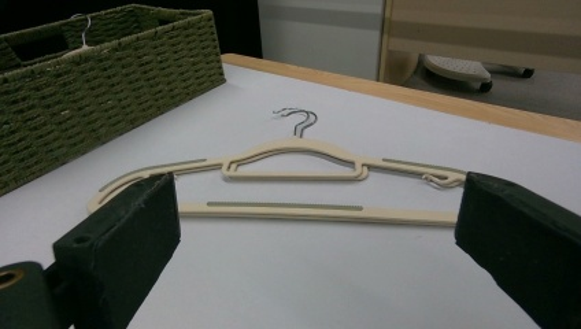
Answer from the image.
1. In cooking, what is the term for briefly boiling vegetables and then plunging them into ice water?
Blanching
2. If you measured from the camera, would the spot at <285, 44> or the spot at <88, 144> be closer?
spot at <88, 144>
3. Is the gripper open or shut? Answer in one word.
Open
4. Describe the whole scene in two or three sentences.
Cream-coloured clothes hangers with grey strips and metal hooks lie on a white tabletop with a wooden edge. A green woven basket sits at the left, and the dark jaws of a gripper come in from both sides. Part of a chair base or similar wheeled object can be seen on the floor in the background.
5. Camera-to-spot at <19, 102> range? [millimetres]
331
6. Of the spot at <559, 236> and the basket at <103, 76>, which is a longer way from the camera?
basket at <103, 76>
